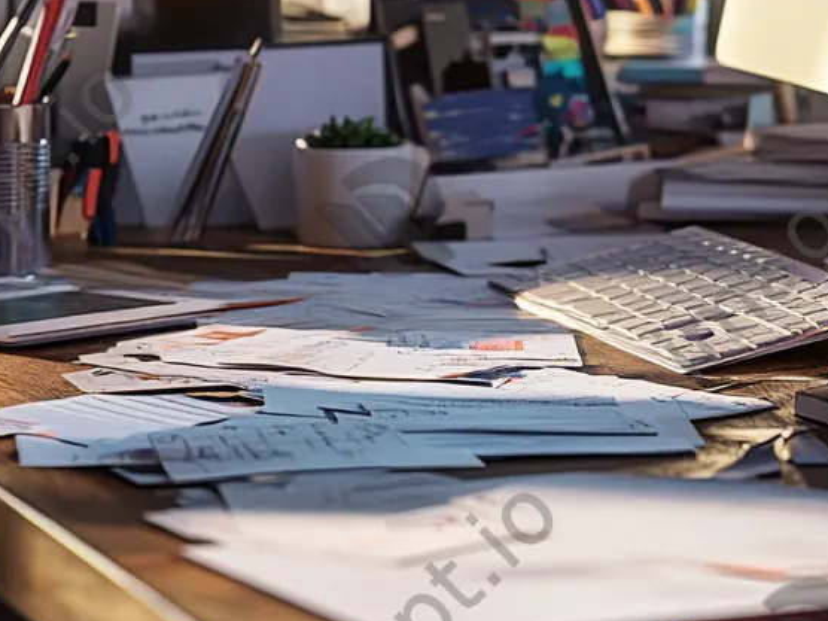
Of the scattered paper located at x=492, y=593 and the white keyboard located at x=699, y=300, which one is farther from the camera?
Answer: white keyboard
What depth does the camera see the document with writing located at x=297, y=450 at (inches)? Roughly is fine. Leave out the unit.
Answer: 57
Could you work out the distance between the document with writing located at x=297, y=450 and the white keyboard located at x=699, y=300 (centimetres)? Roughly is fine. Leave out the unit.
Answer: 34
